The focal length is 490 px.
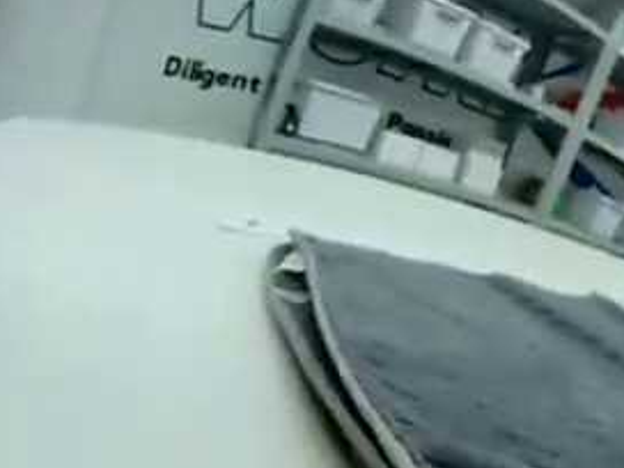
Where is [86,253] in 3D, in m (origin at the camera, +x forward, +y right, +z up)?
(0.283, -0.143, -0.003)

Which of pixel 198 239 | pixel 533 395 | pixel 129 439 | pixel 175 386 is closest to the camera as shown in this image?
pixel 129 439

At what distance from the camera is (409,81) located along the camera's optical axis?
2.740 m

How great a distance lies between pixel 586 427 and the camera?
0.622ft

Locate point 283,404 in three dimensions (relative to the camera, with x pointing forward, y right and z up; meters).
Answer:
(0.180, -0.013, -0.064)

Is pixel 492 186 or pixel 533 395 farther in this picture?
pixel 492 186

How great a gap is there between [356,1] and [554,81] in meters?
1.595

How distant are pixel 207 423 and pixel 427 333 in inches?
5.39

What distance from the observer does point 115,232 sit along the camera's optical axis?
329mm

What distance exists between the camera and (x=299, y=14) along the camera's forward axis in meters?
2.505

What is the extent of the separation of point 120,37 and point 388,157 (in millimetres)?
1620

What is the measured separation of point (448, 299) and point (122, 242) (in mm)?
226

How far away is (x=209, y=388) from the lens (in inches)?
7.11

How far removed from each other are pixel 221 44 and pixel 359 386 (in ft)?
8.602

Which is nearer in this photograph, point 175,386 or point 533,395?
point 175,386

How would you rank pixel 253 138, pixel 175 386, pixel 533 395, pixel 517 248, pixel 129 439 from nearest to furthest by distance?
pixel 129 439
pixel 175 386
pixel 533 395
pixel 517 248
pixel 253 138

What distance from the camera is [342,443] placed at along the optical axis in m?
0.162

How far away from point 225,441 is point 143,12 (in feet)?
8.749

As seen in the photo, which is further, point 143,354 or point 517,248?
point 517,248

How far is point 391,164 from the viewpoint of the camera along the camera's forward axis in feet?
8.238

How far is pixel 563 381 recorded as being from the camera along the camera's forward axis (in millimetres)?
237

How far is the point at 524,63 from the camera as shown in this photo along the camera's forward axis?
2.859m

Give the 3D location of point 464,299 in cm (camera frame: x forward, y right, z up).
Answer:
(32.7, 10.7, -4.5)
